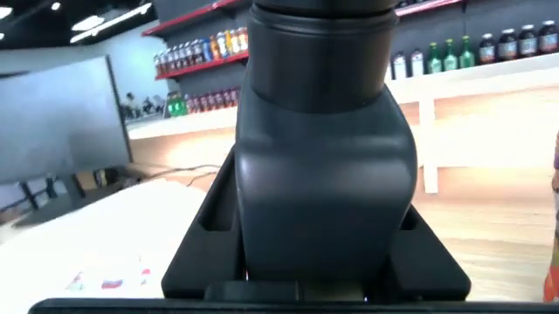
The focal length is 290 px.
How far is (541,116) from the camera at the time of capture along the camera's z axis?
0.444 m

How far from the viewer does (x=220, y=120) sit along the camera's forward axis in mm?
620

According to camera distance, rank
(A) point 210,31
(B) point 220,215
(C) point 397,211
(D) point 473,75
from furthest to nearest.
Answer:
(A) point 210,31
(D) point 473,75
(B) point 220,215
(C) point 397,211

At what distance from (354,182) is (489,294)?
334 mm

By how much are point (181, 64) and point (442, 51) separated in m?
1.831

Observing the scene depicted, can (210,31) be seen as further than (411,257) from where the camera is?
Yes

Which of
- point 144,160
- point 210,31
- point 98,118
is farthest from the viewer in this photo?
point 210,31

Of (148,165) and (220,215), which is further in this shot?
(148,165)

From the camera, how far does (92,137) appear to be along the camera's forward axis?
2.489 ft

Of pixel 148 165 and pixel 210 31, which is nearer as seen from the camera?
pixel 148 165

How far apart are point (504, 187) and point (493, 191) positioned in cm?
1.8

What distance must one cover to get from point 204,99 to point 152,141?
4.642 feet

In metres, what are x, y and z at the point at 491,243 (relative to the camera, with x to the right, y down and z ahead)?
(0.256, 0.104, 0.348)

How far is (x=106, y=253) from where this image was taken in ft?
1.769

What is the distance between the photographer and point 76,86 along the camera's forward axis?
2.384 ft

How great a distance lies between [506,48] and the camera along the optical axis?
1.429 metres

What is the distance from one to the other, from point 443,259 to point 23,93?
3.254ft

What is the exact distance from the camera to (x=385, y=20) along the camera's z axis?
0.179ft

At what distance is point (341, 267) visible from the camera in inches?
2.87

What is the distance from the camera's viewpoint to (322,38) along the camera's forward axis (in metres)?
0.053

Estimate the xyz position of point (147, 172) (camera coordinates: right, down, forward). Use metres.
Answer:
(-0.431, 0.047, 0.946)

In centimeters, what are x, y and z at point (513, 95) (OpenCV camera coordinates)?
(36.5, -9.8, 44.8)

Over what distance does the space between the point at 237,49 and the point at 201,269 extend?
2.204 m
